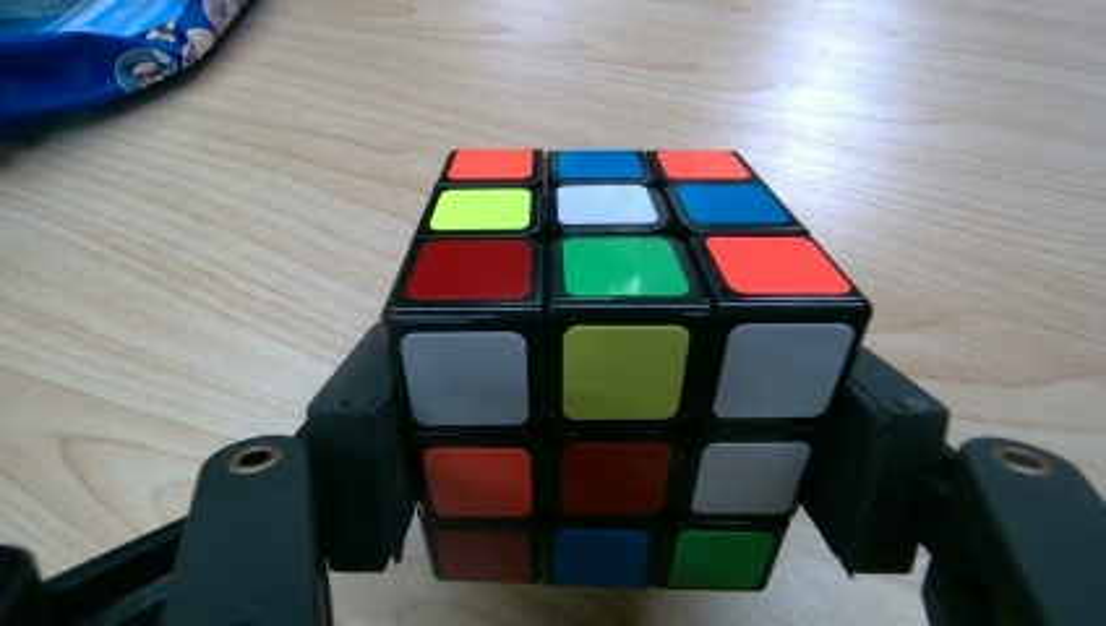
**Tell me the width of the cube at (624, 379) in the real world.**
Roughly 5.4 cm.

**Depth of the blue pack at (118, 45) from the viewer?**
Depth: 21.1 cm.

